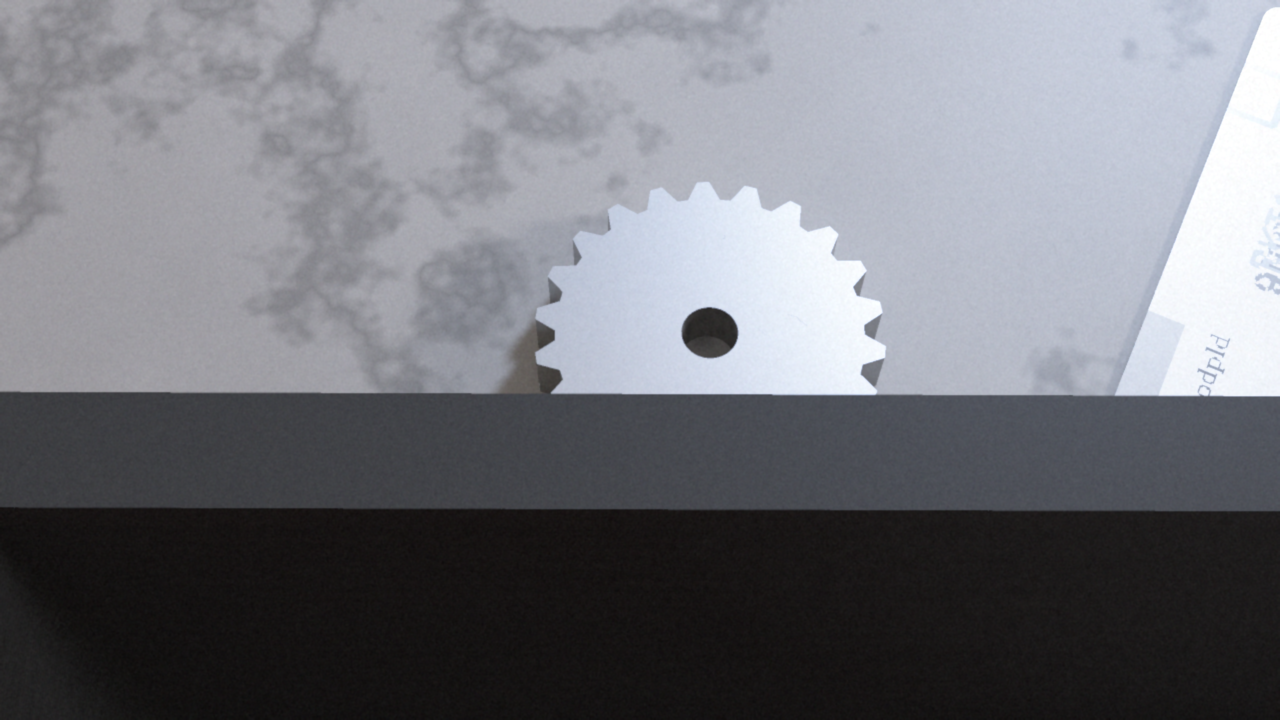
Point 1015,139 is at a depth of 27.8 cm.
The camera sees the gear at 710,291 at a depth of 25.4 cm.
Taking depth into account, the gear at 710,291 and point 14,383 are 10.6 cm apart.
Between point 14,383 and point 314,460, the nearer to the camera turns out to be point 314,460.
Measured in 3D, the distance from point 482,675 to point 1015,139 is 15.3 cm.
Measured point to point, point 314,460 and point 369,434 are 0.4 cm apart.
